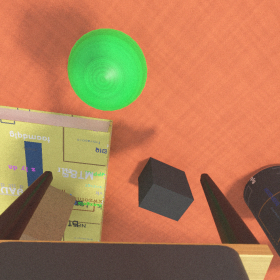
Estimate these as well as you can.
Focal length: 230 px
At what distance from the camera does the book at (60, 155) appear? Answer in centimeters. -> 22.9 cm
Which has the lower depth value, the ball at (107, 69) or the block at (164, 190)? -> the ball
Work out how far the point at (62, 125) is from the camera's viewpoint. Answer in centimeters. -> 22.3 cm
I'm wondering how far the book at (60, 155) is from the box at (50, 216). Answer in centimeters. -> 5.9 cm
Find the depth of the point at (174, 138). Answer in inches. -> 10.3 in
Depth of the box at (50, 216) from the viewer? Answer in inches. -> 8.4 in
